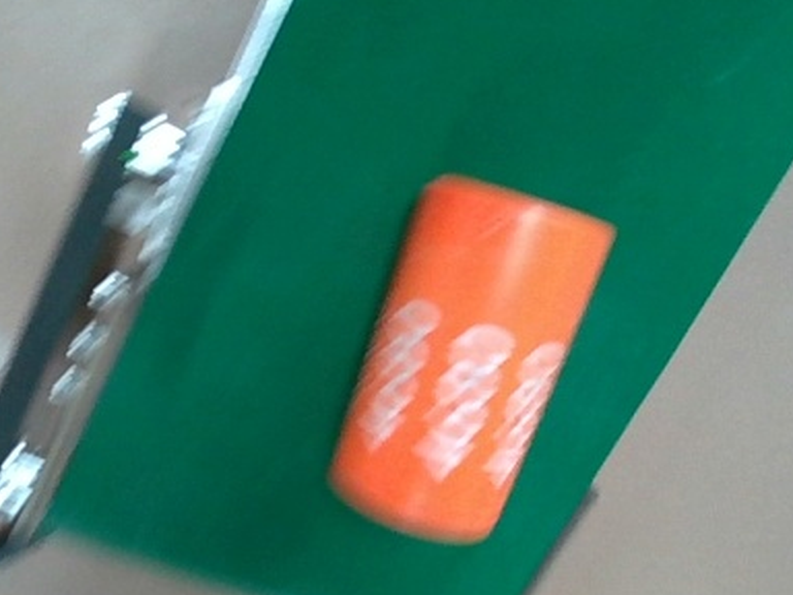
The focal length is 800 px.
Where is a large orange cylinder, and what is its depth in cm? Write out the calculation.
Position in the image: (496, 273)
Endpoints: (410, 531), (524, 197)
Size in the image = sqrt((524 - 410)**2 + (531 - 197)**2) = 353 px
Real size ~ 8.9 cm
Depth = focal length * real size / size in the image = 800 * 8.9 / 353 = 20.2 cm
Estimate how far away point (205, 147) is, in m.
0.20
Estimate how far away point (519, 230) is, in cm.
18.9
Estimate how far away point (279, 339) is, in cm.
21.7
